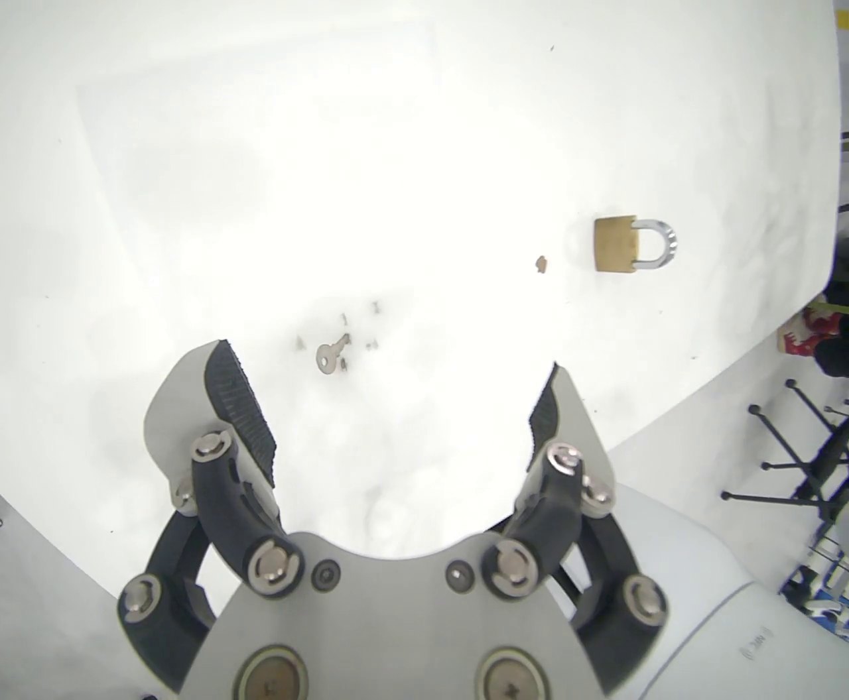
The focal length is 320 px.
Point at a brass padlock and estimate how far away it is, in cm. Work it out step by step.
Position in the image: (617, 234)
Opposite edges: (594, 244), (676, 244)
Size in the image = 676 - 594 = 82 px
Real size ~ 6.0 cm
Depth = focal length * real size / size in the image = 320 * 6.0 / 82 = 23.4 cm
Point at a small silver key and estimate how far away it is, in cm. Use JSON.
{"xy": [326, 356], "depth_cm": 22.0}
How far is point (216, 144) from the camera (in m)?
0.166
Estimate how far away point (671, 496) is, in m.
1.734
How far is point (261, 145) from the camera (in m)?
0.173
